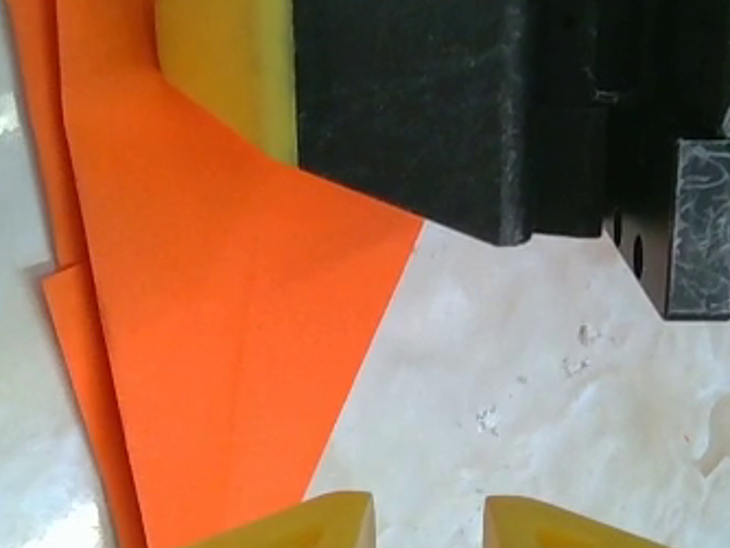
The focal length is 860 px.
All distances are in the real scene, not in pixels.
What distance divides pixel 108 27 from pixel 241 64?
0.034 metres

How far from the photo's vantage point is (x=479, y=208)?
0.383 ft

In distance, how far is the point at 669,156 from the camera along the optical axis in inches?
3.88

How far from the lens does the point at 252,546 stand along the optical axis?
79 mm

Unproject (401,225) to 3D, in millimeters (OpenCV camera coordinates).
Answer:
(8, -11, 190)

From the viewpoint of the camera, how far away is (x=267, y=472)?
171 millimetres

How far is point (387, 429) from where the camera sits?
192 mm

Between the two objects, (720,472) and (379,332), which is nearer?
(379,332)

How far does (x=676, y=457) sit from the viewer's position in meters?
0.280

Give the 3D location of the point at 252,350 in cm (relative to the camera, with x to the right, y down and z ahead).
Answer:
(-2.1, 1.4, 16.7)

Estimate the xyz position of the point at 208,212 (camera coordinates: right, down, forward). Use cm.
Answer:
(-2.8, -1.1, 15.9)

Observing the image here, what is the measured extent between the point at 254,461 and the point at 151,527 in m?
0.023

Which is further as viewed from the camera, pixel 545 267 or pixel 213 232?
pixel 545 267

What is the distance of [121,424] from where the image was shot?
15.0 centimetres

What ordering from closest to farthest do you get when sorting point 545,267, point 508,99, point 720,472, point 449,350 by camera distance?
point 508,99 < point 449,350 < point 545,267 < point 720,472

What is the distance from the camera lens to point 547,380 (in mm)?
230

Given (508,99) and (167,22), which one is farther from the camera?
(167,22)

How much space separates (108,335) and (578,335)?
0.453ft

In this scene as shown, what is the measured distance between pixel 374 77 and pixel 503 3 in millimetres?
20

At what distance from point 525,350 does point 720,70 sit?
139 mm

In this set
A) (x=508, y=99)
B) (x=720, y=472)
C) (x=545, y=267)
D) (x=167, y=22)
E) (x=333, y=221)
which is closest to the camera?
(x=508, y=99)

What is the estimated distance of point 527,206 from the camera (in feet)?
0.385

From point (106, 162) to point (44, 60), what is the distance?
0.019m
